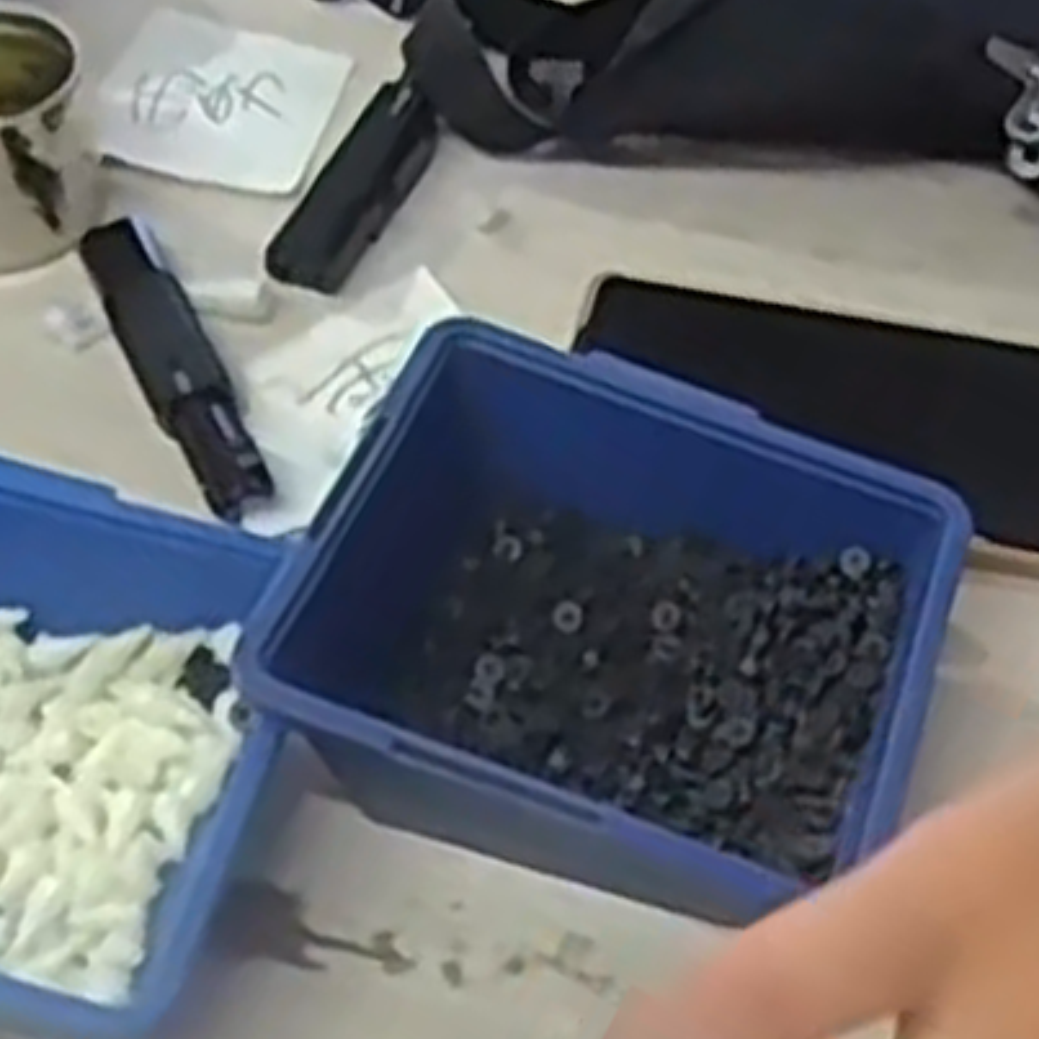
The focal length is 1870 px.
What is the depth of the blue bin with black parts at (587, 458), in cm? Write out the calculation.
Endpoints: (264, 595), (906, 795)
Actual size ≈ 15.6 cm
Size in the image = √((906 - 264)² + (795 - 595)²) = 672 px
Depth = focal length × actual size / size in the image = 1870 × 15.6 / 672 = 43.4 cm
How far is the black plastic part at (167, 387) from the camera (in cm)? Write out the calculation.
Endpoints: (104, 222), (249, 510)
Actual size ≈ 9.1 cm
Size in the image = √((249 - 104)² + (510 - 222)²) = 322 px
Depth = focal length × actual size / size in the image = 1870 × 9.1 / 322 = 52.8 cm
